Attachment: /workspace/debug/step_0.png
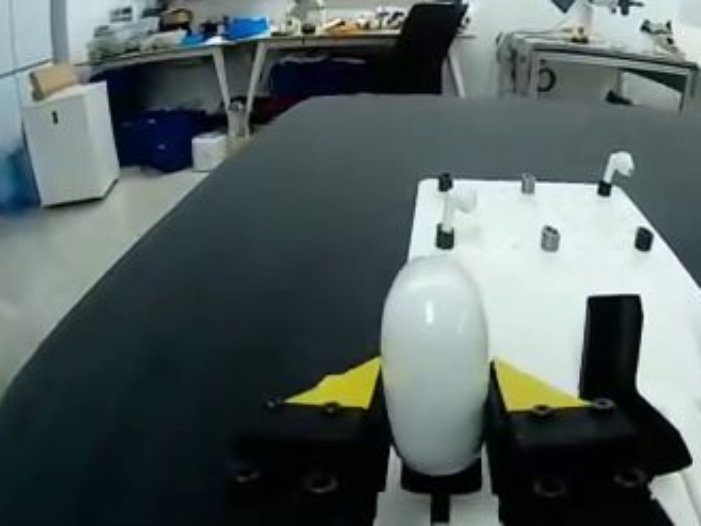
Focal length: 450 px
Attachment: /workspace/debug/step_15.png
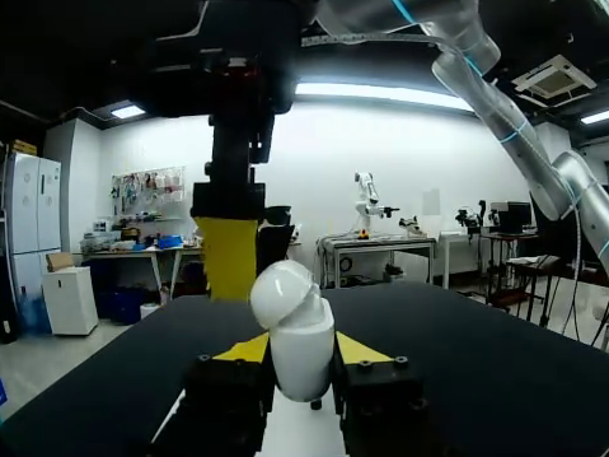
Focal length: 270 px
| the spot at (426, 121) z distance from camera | 325.0 cm. |
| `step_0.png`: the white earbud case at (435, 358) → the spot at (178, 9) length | 358.4 cm. |
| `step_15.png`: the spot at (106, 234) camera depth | 260.3 cm. |
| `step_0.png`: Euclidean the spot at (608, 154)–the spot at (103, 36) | 321.5 cm. |
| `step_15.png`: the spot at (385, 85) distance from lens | 262.4 cm. |
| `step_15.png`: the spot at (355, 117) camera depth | 320.2 cm. |
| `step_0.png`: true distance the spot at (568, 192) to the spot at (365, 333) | 19.8 cm. |
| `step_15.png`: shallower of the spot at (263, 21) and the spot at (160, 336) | The spot at (263, 21). |
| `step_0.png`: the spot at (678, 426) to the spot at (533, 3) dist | 308.2 cm. |
